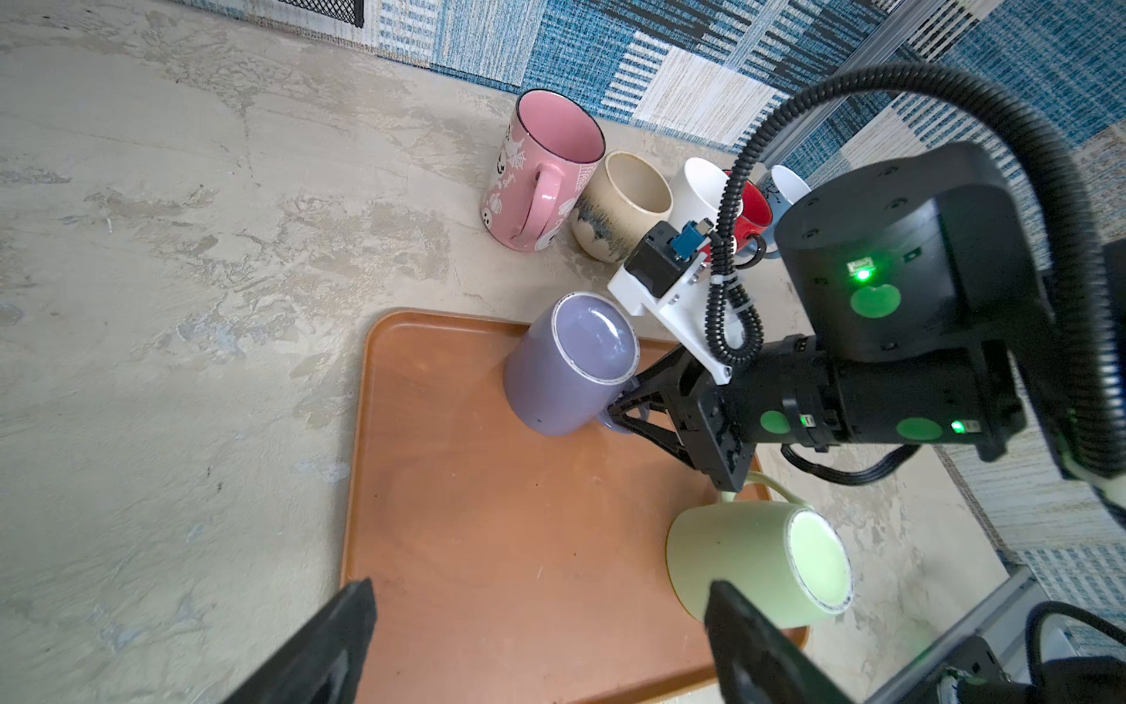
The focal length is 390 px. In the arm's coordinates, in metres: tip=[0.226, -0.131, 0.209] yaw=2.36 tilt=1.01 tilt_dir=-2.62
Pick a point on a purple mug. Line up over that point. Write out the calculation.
Purple mug: at (566, 371)
Where the gripper would land: (420, 567)
Error right in the picture ≈ 0.074 m
Error up in the picture ≈ 0.111 m
Picture right, in the arm's axes = (cos(yaw), sin(yaw)) = (cos(2.36), sin(2.36)) = (-0.710, 0.704)
Picture up, in the arm's axes = (-sin(yaw), cos(yaw)) = (-0.704, -0.710)
Move = error right × picture right + error up × picture up = 0.074 × (-0.710, 0.704) + 0.111 × (-0.704, -0.710) = (-0.131, -0.027) m
Target = tip + move = (0.226, -0.131) + (-0.131, -0.027) = (0.095, -0.158) m
Length of the move = √((-0.131)² + (-0.027)²) = 0.134 m
Lined up to begin with (within 0.02 m)? 0.134 ≥ 0.02, so no
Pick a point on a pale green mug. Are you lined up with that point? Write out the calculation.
Pale green mug: at (755, 555)
Where the gripper would land: (420, 567)
Error right in the picture ≈ 0.206 m
Error up in the picture ≈ 0.004 m
Picture right, in the arm's axes = (cos(yaw), sin(yaw)) = (cos(2.36), sin(2.36)) = (-0.710, 0.704)
Picture up, in the arm's axes = (-sin(yaw), cos(yaw)) = (-0.704, -0.710)
Move = error right × picture right + error up × picture up = 0.206 × (-0.710, 0.704) + 0.004 × (-0.704, -0.710) = (-0.149, 0.142) m
Target = tip + move = (0.226, -0.131) + (-0.149, 0.142) = (0.077, 0.011) m
Length of the move = √((-0.149)² + 0.142²) = 0.206 m
Lined up (within 0.02 m)? 0.206 ≥ 0.02, so no
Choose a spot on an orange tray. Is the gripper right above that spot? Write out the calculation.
Orange tray: at (487, 487)
Where the gripper would land: (420, 567)
Error right in the picture ≈ 0.043 m
Error up in the picture ≈ 0.048 m
Picture right, in the arm's axes = (cos(yaw), sin(yaw)) = (cos(2.36), sin(2.36)) = (-0.710, 0.704)
Picture up, in the arm's axes = (-sin(yaw), cos(yaw)) = (-0.704, -0.710)
Move = error right × picture right + error up × picture up = 0.043 × (-0.710, 0.704) + 0.048 × (-0.704, -0.710) = (-0.064, -0.004) m
Target = tip + move = (0.226, -0.131) + (-0.064, -0.004) = (0.162, -0.135) m
Length of the move = √((-0.064)² + (-0.004)²) = 0.064 m
Lined up (within 0.02 m)? 0.064 ≥ 0.02, so no
